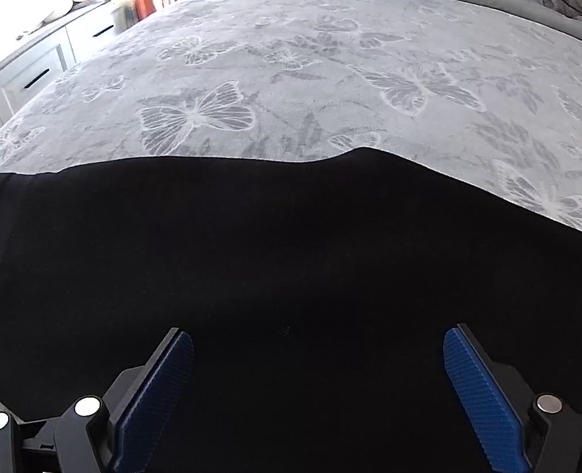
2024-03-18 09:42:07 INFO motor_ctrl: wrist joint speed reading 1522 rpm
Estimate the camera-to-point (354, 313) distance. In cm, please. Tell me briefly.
The camera is 18.1 cm from point (354, 313).

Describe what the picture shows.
A gripper with two blue-padded fingers is over a black cloth lying on a grey bedspread with a butterfly pattern, with part of a white cabinet in the top left corner.

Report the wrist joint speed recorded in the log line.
The recorded wrist joint speed is 1522 rpm.

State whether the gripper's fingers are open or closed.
Open, spread apart

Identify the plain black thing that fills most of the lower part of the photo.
It is a piece of black fabric, possibly a garment.

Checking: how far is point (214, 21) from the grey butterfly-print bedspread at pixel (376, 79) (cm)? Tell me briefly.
The distance is about 37.8 cm.

